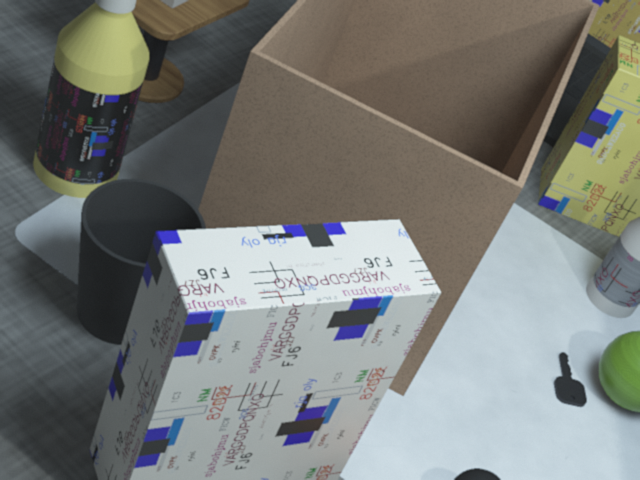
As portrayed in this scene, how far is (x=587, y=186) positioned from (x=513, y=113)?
0.112m

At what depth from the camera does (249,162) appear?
0.826 meters

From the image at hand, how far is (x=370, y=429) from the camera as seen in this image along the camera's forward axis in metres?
0.865

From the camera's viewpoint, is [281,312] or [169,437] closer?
[281,312]

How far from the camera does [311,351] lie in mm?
675

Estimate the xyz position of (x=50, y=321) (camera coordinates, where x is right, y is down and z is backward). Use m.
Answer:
(-0.195, 0.059, -0.845)

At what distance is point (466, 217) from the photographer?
0.786 m

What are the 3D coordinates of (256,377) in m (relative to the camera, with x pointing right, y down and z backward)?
(-0.037, 0.079, -0.674)

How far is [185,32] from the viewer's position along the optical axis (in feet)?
3.220

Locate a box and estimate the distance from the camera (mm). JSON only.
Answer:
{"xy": [260, 351], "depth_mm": 656}

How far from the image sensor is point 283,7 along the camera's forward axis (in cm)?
125.5

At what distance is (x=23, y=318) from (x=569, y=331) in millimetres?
466

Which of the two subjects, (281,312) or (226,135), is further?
(226,135)

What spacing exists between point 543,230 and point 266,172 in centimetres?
38.2

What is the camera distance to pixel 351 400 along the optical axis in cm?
73.3

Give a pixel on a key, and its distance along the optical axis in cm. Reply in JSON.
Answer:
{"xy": [569, 385], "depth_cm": 96.2}

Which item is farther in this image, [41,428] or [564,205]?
[564,205]

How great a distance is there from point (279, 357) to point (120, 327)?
0.202 metres

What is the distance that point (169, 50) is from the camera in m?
1.133
